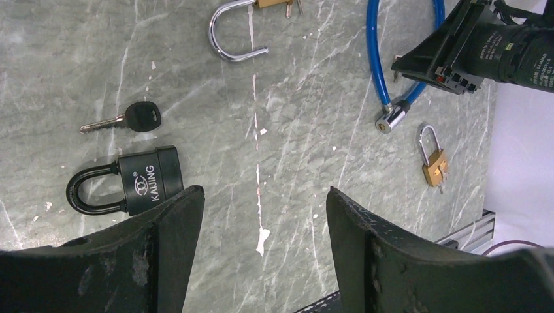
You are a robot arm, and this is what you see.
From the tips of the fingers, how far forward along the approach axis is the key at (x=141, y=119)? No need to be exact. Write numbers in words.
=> four inches
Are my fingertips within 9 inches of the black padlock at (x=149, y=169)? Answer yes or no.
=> yes
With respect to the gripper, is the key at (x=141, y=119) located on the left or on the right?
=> left
